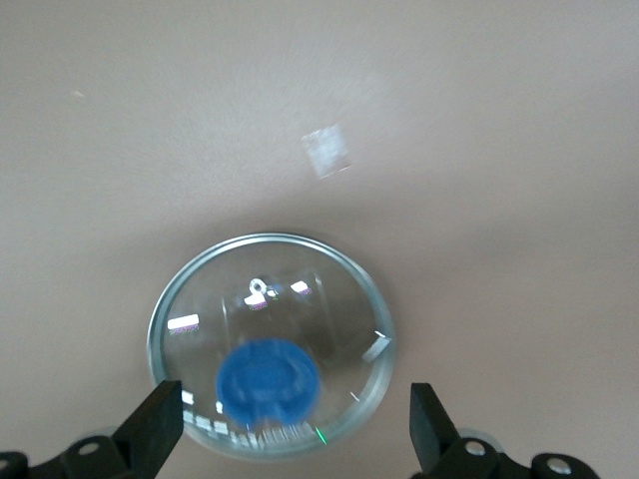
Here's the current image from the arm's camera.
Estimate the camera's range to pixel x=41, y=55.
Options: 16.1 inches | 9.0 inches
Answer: 9.0 inches
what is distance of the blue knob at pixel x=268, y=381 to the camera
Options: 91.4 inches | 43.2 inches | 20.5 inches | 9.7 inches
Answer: 9.7 inches
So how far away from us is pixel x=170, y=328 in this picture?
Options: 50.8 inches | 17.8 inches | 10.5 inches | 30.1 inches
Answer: 10.5 inches
